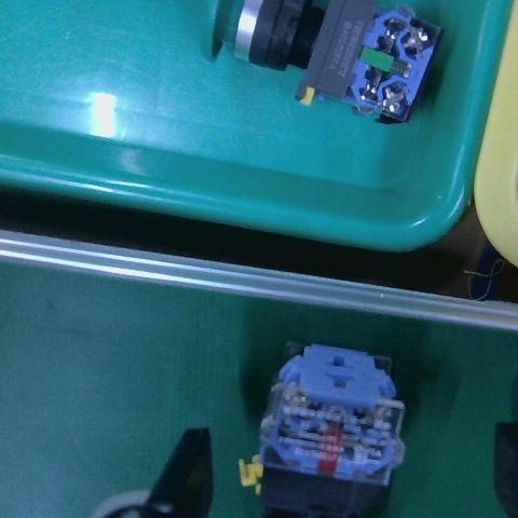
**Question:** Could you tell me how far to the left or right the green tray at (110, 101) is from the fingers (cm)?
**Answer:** Left: 9.4 centimeters

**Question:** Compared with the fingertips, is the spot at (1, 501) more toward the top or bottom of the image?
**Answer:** Bottom

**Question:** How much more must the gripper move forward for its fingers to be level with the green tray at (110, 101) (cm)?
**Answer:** Approx. 5.5 centimeters

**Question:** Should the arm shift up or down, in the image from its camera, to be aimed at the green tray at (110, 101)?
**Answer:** Up

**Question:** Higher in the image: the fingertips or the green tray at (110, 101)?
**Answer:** The green tray at (110, 101)

